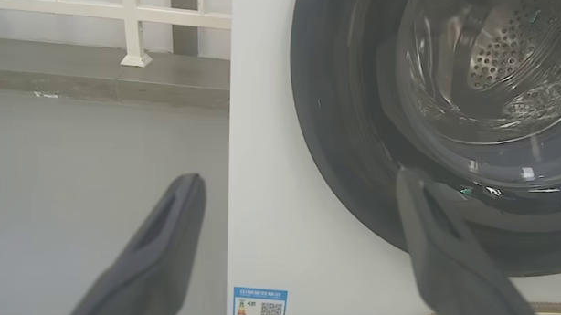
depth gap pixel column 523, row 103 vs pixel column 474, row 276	40.3 centimetres
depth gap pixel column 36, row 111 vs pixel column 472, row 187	75.7 centimetres
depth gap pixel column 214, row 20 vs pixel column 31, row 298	50.5 centimetres
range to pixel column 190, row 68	130.8 centimetres
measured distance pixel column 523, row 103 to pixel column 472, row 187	11.4 centimetres
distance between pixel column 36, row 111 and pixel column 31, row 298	67.3 centimetres
